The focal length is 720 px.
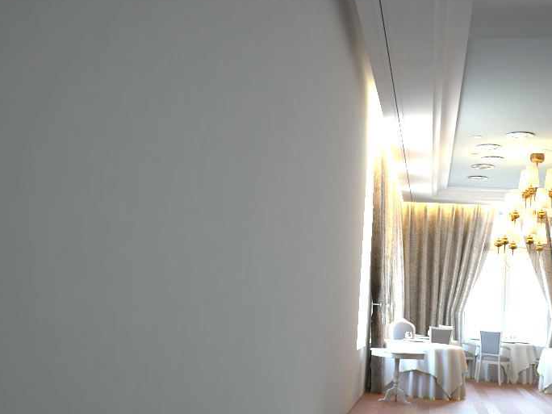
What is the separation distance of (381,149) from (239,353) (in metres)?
8.36

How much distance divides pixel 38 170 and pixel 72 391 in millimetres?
654

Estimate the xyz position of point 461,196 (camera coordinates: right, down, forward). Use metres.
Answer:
(4.35, -0.24, 17.01)

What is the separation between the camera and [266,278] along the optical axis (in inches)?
173

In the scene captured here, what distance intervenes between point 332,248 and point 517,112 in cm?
468

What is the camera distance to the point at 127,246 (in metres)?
2.34

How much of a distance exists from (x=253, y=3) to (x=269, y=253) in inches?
59.5

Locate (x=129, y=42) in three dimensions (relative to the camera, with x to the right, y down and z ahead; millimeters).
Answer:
(-473, -531, 2305)

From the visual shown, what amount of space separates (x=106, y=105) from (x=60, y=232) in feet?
1.50

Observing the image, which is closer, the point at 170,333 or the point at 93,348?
the point at 93,348

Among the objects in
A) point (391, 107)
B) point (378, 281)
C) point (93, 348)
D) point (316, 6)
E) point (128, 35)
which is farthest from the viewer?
point (378, 281)

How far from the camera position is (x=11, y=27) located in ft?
5.45

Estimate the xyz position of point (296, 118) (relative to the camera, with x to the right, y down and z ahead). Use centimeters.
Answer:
(14, -63, 510)

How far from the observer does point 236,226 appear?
3.65 m

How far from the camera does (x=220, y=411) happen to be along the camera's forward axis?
11.5ft

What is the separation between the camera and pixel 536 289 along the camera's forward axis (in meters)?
23.6

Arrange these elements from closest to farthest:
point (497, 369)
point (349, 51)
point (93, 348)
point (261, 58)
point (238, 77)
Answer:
point (93, 348) → point (238, 77) → point (261, 58) → point (349, 51) → point (497, 369)

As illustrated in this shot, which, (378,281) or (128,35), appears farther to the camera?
(378,281)

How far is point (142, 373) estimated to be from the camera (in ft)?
8.24

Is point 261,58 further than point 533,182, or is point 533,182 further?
point 533,182

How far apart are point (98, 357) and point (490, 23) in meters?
6.75

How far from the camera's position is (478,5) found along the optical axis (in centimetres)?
752

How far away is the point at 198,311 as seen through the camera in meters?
3.10
